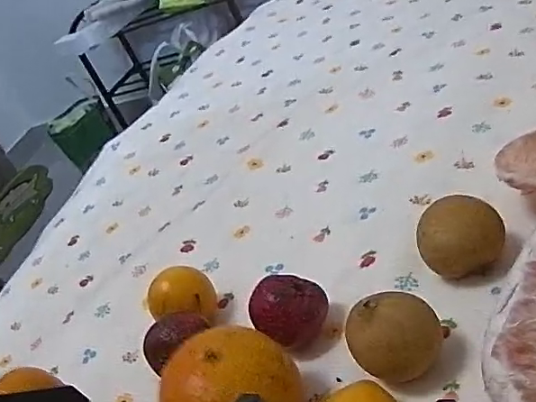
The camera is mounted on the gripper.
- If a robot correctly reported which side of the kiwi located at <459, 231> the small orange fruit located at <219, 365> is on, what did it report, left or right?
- left
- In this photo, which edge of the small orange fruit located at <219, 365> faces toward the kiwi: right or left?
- right
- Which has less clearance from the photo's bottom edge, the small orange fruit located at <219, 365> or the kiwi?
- the small orange fruit
